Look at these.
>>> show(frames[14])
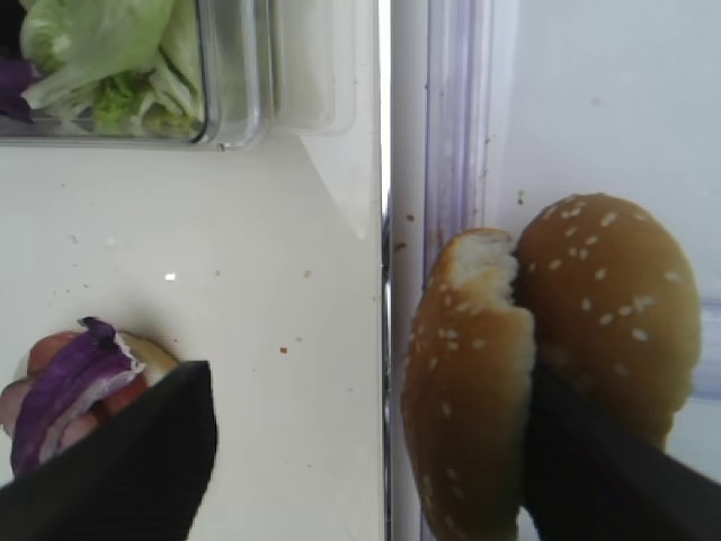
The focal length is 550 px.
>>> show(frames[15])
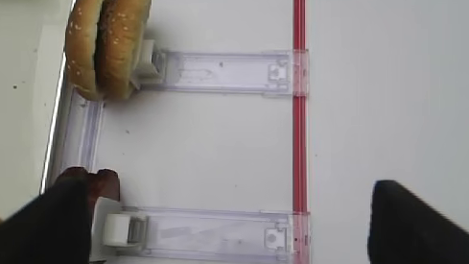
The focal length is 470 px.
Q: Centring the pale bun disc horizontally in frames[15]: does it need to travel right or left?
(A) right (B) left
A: A
